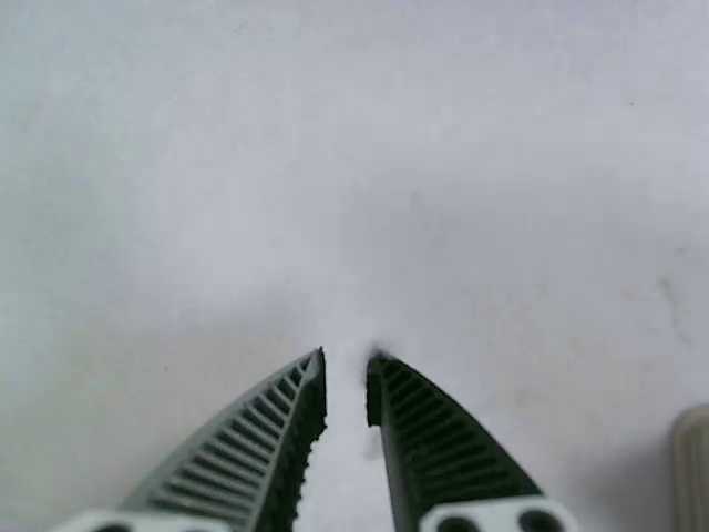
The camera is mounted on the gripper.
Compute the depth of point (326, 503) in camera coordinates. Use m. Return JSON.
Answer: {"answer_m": 0.152}
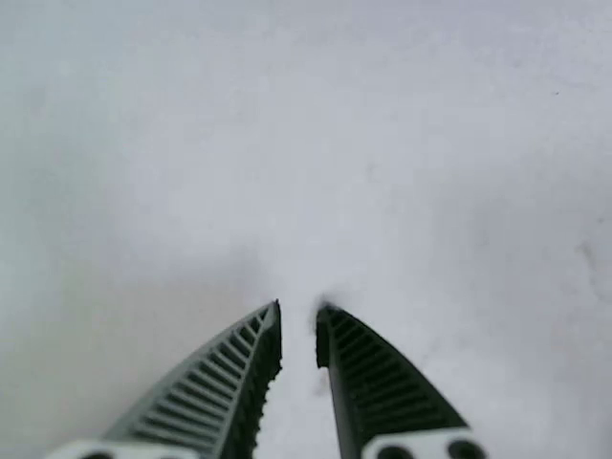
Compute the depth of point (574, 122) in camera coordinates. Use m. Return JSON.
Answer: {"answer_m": 0.194}
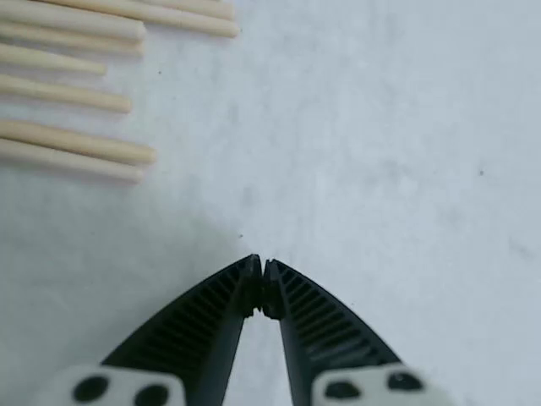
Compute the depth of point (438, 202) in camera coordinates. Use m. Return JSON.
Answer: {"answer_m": 0.209}
